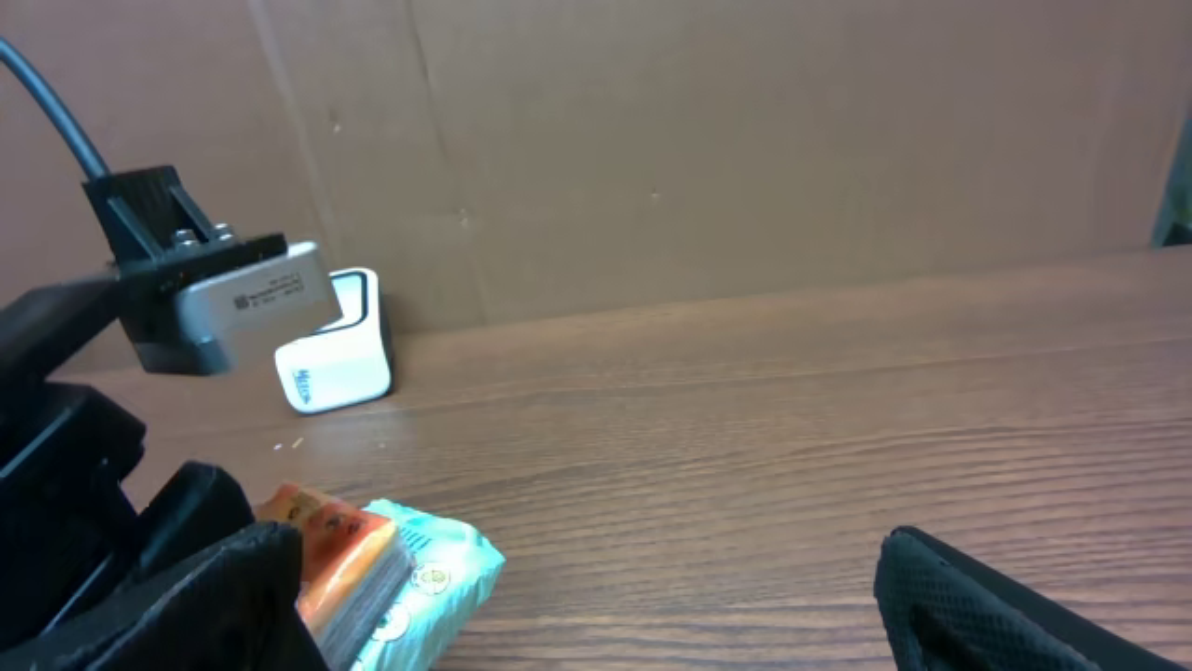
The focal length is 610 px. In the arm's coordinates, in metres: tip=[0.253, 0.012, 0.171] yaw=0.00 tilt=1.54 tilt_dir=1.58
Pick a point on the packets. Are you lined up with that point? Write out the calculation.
Packets: at (319, 532)
Spot straight below the gripper: below the picture
Gap right in the picture ~ -0.094 m
Gap up in the picture ~ 0.070 m
Picture right, in the arm's axes = (cos(yaw), sin(yaw)) = (cos(0.00), sin(0.00)) = (1.000, 0.000)
Picture up, in the arm's axes = (-sin(yaw), cos(yaw)) = (0.000, 1.000)
Move = gap right * picture right + gap up * picture up = -0.094 * (1.000, 0.000) + 0.070 * (0.000, 1.000) = (-0.094, 0.070) m
Goal = tip + move = (0.253, 0.012) + (-0.094, 0.070) = (0.159, 0.082) m
Distance to move = sqrt((-0.094)**2 + 0.070**2) = 0.117 m
Lined up (within 0.02 m)? 0.117 >= 0.02, so no
